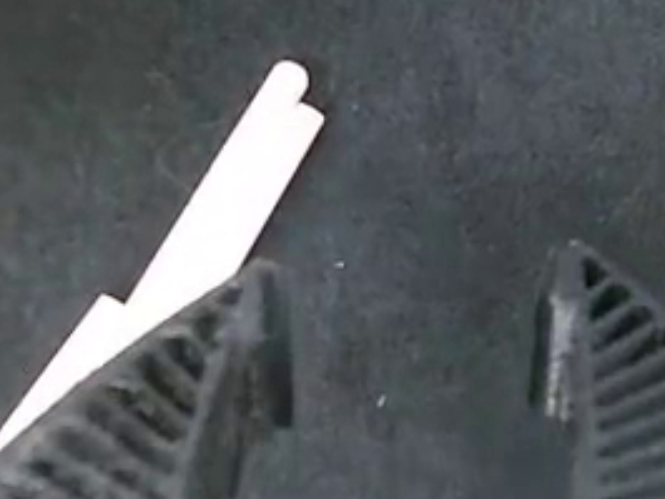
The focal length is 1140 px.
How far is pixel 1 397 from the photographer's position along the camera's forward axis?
166mm

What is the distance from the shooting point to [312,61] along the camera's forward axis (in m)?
0.169

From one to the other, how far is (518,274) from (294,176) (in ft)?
0.116

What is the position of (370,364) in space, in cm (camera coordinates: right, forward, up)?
(0.5, 16.4, -1.6)

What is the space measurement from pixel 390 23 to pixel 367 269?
0.122 feet

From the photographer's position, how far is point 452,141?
167 millimetres

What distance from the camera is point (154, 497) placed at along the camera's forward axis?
9.9 cm

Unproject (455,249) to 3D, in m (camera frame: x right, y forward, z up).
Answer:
(0.018, 0.165, 0.000)

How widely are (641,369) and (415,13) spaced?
7.8 cm

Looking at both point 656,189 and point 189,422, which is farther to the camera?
point 656,189

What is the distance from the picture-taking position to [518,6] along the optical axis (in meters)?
0.168

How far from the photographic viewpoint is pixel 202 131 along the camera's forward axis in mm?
169

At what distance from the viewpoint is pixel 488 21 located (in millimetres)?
168

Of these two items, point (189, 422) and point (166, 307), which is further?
point (166, 307)

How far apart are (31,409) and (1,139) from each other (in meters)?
0.040

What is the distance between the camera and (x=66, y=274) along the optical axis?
0.168 metres

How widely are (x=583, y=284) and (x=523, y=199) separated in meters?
0.043

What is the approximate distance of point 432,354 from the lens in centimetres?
16.4

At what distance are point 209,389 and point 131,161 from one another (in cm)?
6.6

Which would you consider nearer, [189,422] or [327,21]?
[189,422]

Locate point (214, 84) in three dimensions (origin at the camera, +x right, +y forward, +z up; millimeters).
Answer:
(-18, 170, 25)
